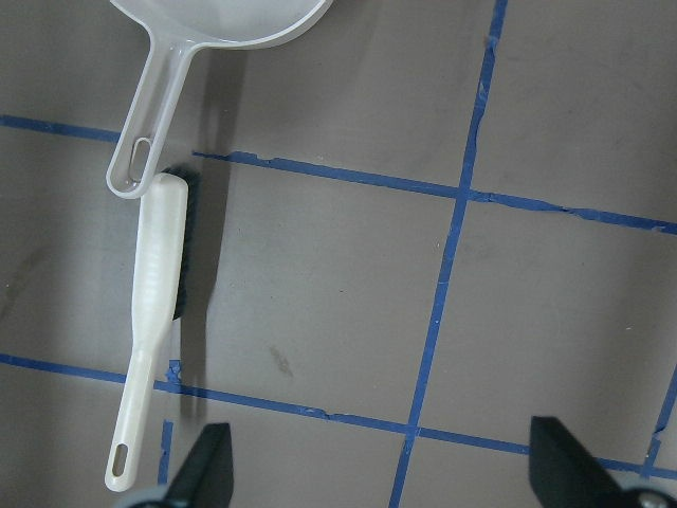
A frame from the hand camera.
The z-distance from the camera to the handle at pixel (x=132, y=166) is 38 cm.
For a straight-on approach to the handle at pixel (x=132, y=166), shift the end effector 17 cm left and 10 cm up.
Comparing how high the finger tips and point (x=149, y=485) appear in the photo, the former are higher.
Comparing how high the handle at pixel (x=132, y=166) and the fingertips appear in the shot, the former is higher.
